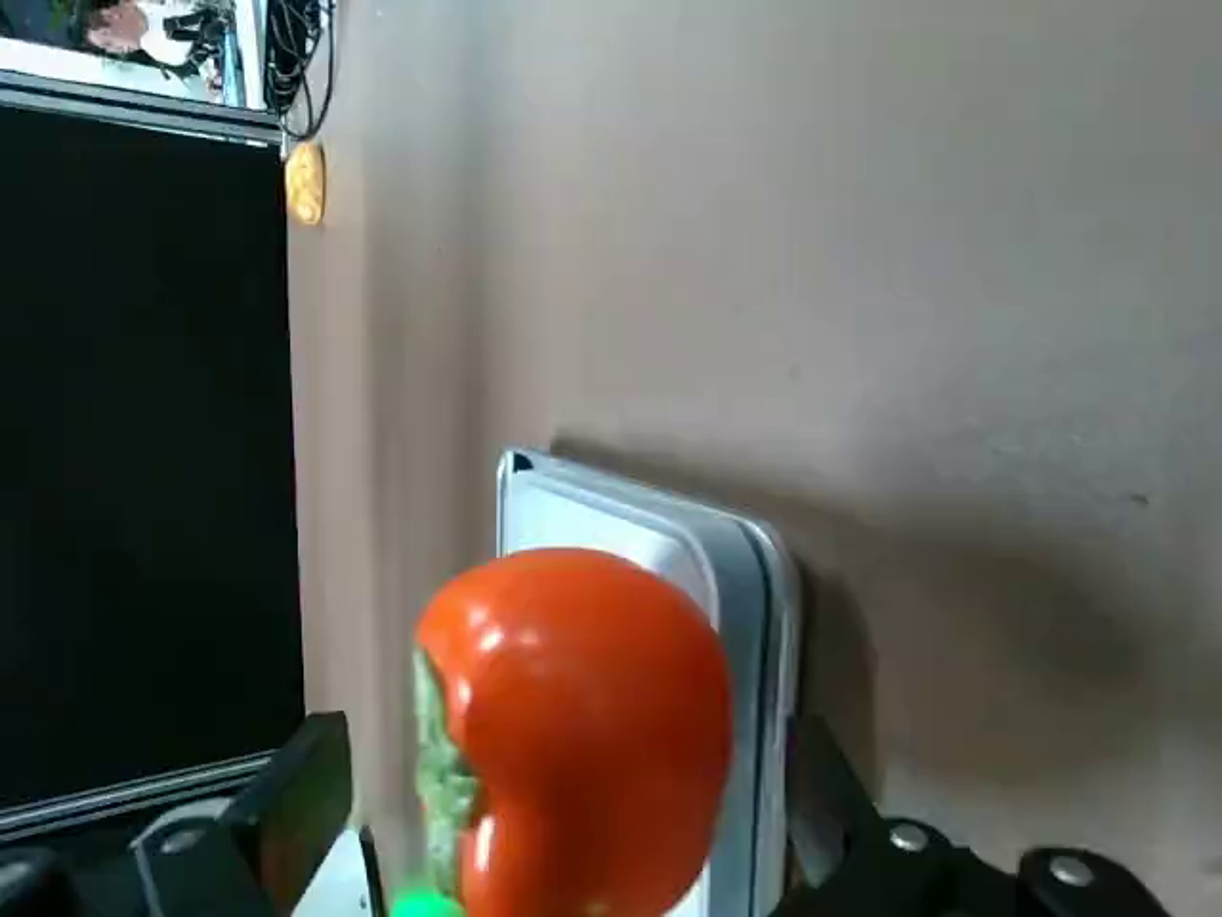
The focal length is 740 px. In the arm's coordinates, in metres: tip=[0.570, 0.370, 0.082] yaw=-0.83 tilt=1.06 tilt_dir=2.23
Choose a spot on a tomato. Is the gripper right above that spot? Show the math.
Tomato: at (575, 717)
Where the gripper would land: (572, 720)
Error right in the picture ≈ 0.015 m
Error up in the picture ≈ 0.007 m
Picture right, in the arm's axes = (cos(yaw), sin(yaw)) = (cos(-0.83), sin(-0.83)) = (0.675, -0.738)
Picture up, in the arm's axes = (-sin(yaw), cos(yaw)) = (0.738, 0.675)
Move = error right × picture right + error up × picture up = 0.015 × (0.675, -0.738) + 0.007 × (0.738, 0.675) = (0.015, -0.006) m
Goal = tip + move = (0.570, 0.370) + (0.015, -0.006) = (0.585, 0.364) m
Length of the move = √(0.015² + (-0.006)²) = 0.016 m
Lined up (within 0.02 m)? 0.016 < 0.02, so yes
